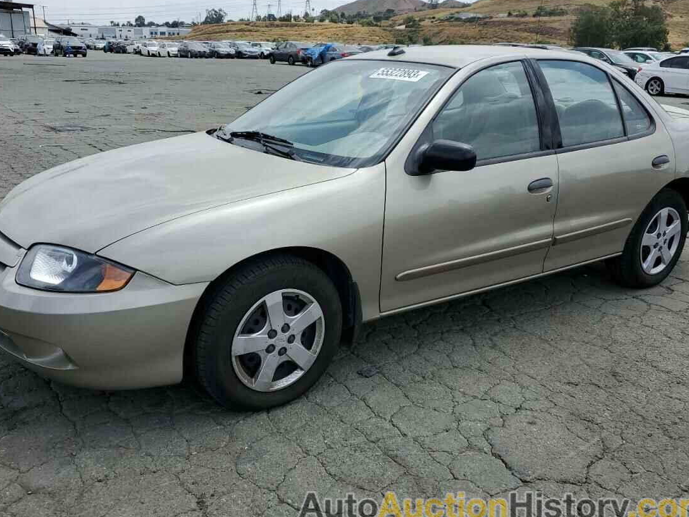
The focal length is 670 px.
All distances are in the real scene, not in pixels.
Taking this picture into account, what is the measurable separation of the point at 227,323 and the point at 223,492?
0.66m

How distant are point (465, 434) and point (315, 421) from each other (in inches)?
26.3

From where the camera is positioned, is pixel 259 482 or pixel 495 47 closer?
pixel 259 482

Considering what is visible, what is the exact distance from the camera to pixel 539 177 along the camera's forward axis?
3.73m

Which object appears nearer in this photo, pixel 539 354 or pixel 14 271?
pixel 14 271

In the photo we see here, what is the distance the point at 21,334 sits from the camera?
2.66m

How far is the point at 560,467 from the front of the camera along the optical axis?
2.79m

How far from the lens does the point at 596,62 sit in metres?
4.39

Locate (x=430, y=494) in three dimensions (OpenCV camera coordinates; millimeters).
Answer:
(329, 903, 2596)

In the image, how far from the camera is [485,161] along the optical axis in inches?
141

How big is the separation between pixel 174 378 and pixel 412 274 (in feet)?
4.14

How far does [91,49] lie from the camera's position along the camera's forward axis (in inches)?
2976

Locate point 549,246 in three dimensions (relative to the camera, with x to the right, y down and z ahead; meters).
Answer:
(1.19, -0.07, 3.93)

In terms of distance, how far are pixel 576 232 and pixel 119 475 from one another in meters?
2.84

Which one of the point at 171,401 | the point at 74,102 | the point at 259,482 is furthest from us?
the point at 74,102

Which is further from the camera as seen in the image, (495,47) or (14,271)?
(495,47)

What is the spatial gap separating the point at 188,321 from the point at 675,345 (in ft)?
9.24

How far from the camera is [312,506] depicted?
2516 mm

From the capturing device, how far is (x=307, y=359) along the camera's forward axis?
3.10 m

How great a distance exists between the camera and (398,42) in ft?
253

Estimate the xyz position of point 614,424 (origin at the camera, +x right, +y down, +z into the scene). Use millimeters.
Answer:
(1228, 758, 3105)

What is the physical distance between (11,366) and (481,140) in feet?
8.94

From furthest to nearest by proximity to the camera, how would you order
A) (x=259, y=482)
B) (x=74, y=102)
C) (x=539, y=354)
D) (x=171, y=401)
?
1. (x=74, y=102)
2. (x=539, y=354)
3. (x=171, y=401)
4. (x=259, y=482)
